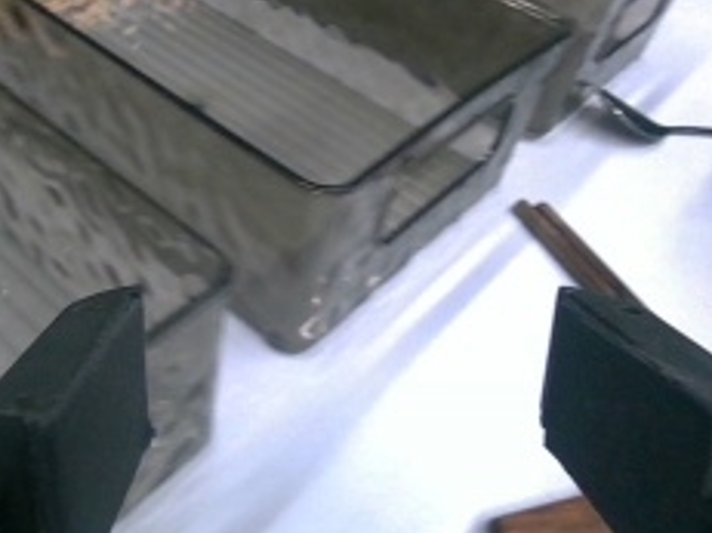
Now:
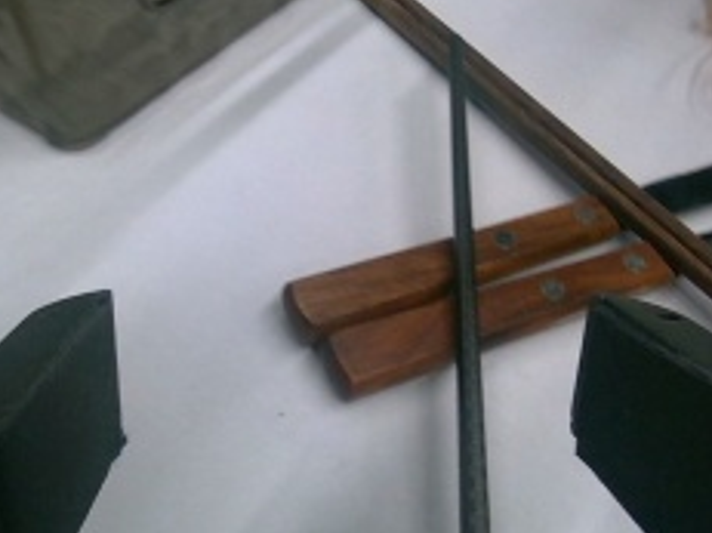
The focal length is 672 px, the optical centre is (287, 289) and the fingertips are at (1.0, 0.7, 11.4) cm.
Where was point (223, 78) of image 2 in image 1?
[411, 289]
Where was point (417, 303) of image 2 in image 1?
out of view
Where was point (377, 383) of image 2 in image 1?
out of view
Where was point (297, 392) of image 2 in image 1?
out of view
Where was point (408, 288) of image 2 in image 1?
out of view
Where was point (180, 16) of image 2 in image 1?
[393, 247]
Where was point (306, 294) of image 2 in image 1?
out of view
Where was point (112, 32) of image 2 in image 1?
[348, 267]
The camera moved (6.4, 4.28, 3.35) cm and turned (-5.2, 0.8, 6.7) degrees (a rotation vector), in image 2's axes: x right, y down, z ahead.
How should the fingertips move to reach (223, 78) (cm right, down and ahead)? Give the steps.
In image 1: (411, 289)
Lens distortion: small
With the camera's turn undone = (411, 289) rotated by (5.2, -0.8, -6.7) degrees = (398, 214)
Parallax in x = 398 - 223 = 175 px
Pixels from centre = 398 - 287 = 111 px
Depth = (focal length × move right - pixels from centre × move ahead) / parallax = (672 × 6.4 - 111 × 3.35) / 175 = (4300.8 - 371.85) / 175 = 3928.95 / 175 = 22.5 cm
Right of the camera = (x - centre x) × depth / focal length = (223 - 287) × 22.5 / 672 = -2.1 cm
Down from the camera = (y - centre y) × depth / focal length = (78 - 289) × 22.5 / 672 = -7.1 cm
From the fingertips = (right, down, depth) - fingertips = (-2.1, -7.1, 22.5) - (1.0, 0.7, 11.4) = (-3.1, -7.8, 11.1) cm
Between the fingers? no
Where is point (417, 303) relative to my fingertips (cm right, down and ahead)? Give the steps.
In image 1: out of view, so can't triangulate
Estimated depth ≈ 16.8 cm
Right of the camera = (x - centre x) × depth / focal length = (417 - 287) × 16.8 / 672 = 3.2 cm
Down from the camera = (y - centre y) × depth / focal length = (303 - 289) × 16.8 / 672 = 0.4 cm
From the fingertips = (right, down, depth) - fingertips = (3.2, 0.4, 16.8) - (1.0, 0.7, 11.4) = (2.2, -0.3, 5.4) cm
Between the fingers? no
